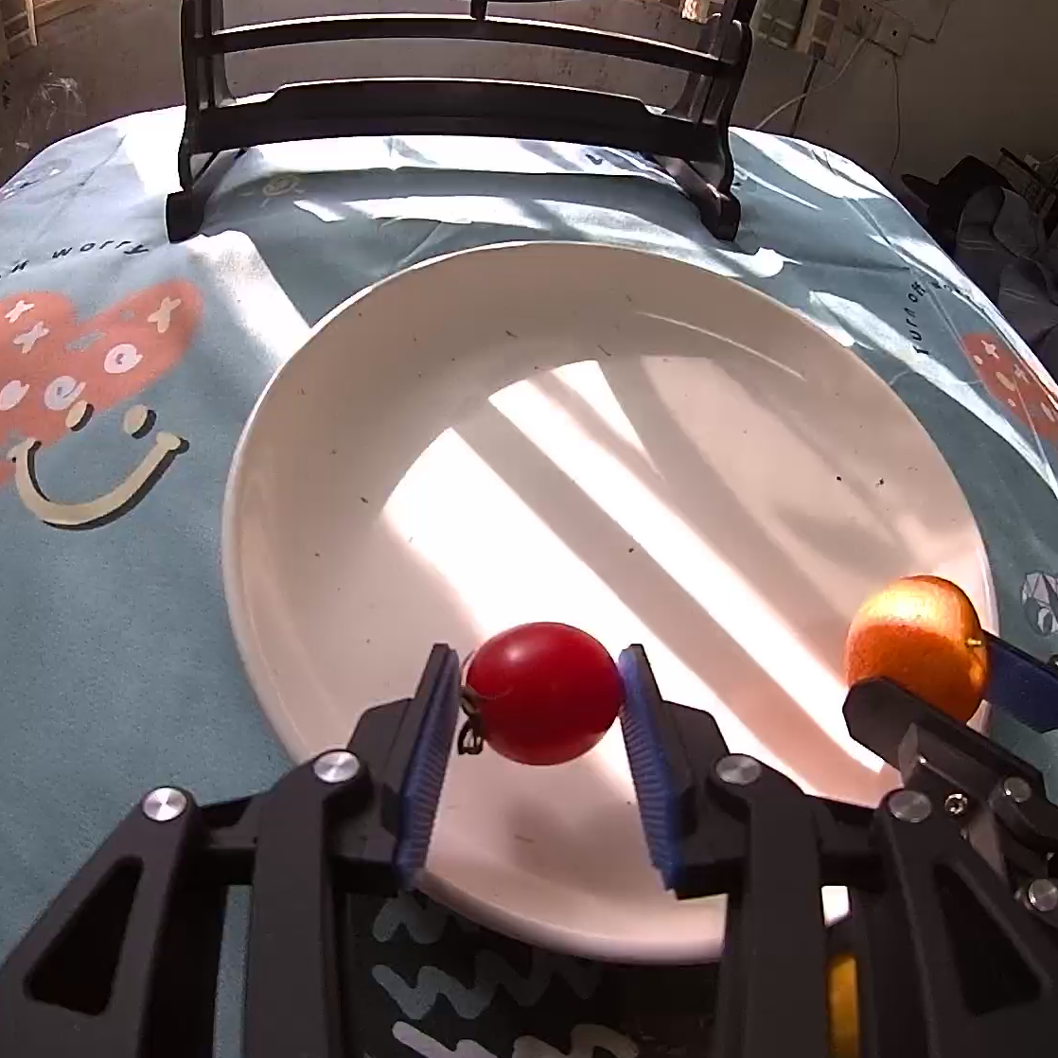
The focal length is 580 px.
Q: How wide does the small red tomato @ (542, 694) measure? Round it.
A: 0.03 m
Q: Checking: how far is the small red tomato @ (542, 694) from the white oval plate @ (610, 441)? Round it.
A: 0.11 m
Q: I'm trying to figure out if the white oval plate or the small red tomato @ (542, 694) is closer to the camera. Which?
A: the small red tomato
